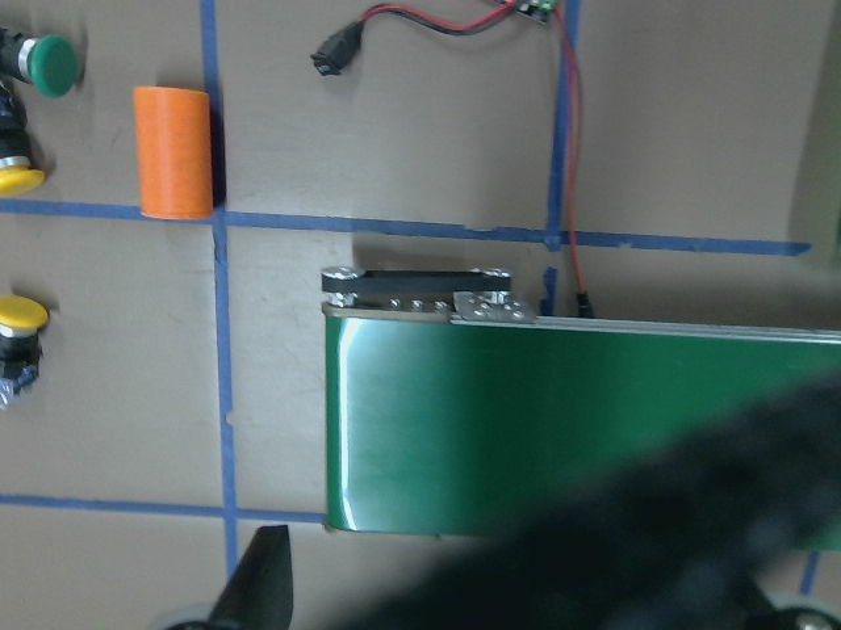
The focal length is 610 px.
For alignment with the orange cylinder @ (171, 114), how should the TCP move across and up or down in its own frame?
Left by 174 mm, up by 159 mm.
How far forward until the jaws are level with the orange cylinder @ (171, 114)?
Roughly 243 mm.
